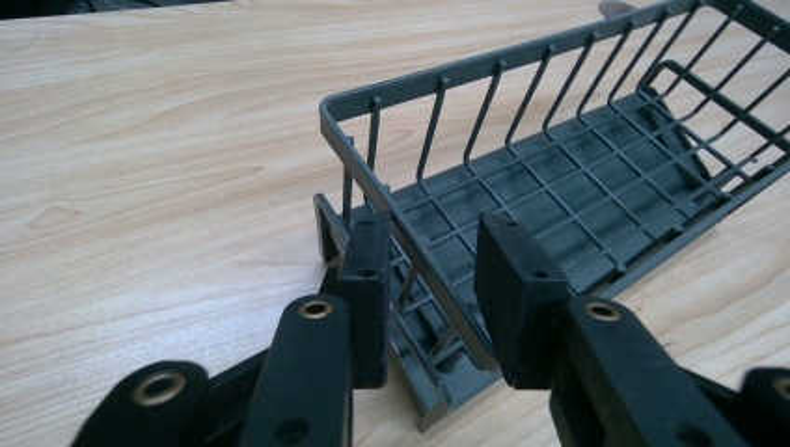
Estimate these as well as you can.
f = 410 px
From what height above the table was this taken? 187 millimetres.
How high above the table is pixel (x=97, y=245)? 0 millimetres.
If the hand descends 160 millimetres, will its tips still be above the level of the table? No.
